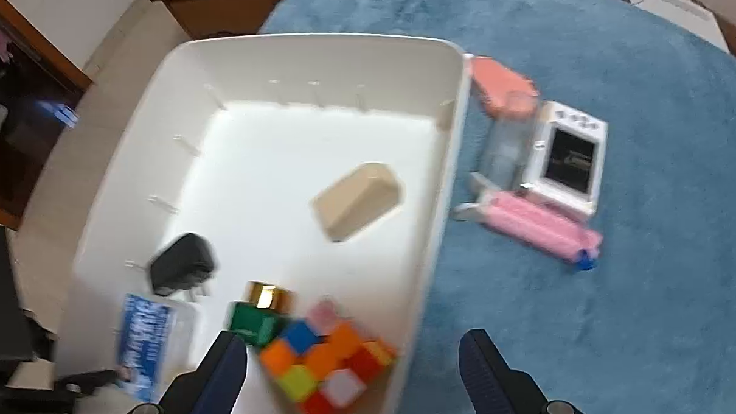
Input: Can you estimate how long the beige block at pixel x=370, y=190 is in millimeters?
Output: 57 millimeters.
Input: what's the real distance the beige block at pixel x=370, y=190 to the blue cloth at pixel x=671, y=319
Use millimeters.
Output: 243 millimeters.
